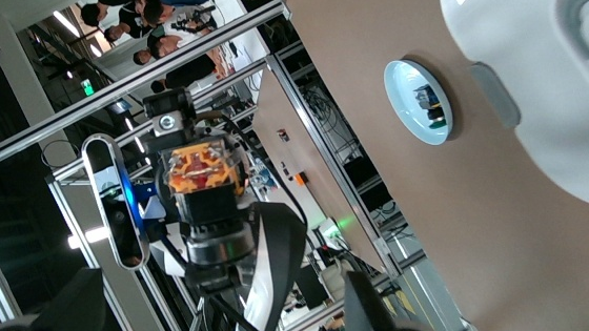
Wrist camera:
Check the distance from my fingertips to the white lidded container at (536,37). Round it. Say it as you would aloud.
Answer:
Twenty-seven centimetres
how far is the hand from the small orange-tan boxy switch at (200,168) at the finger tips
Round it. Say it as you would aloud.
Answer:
Nine centimetres
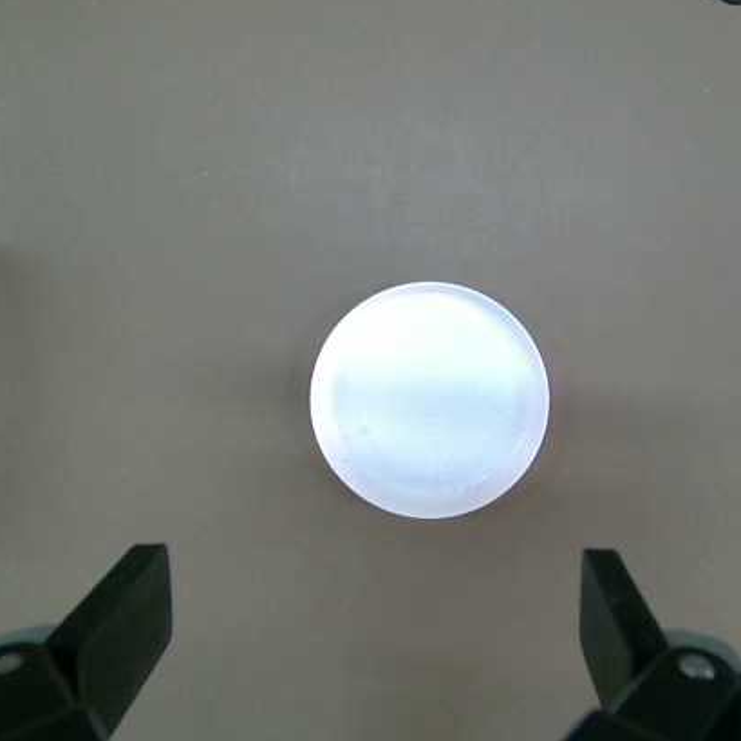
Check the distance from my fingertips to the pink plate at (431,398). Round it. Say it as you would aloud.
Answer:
Thirty-nine centimetres
